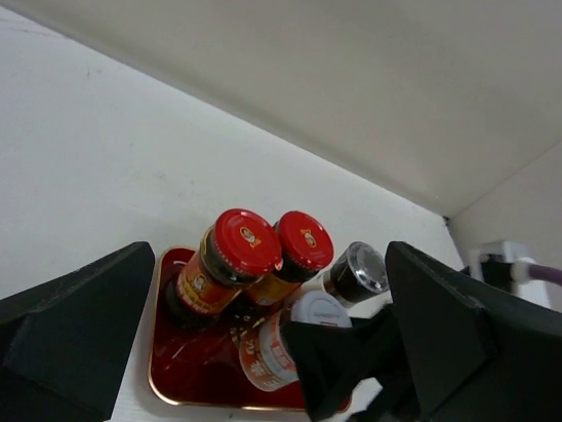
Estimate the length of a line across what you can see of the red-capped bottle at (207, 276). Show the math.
Physical size: about 13.3 cm
Edge pixels: (168, 309), (270, 224)
Size in pixels = sqrt((270 - 168)^2 + (309 - 224)^2) = 133 px
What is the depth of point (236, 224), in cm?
34.7
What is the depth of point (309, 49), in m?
0.659
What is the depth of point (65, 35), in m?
0.593
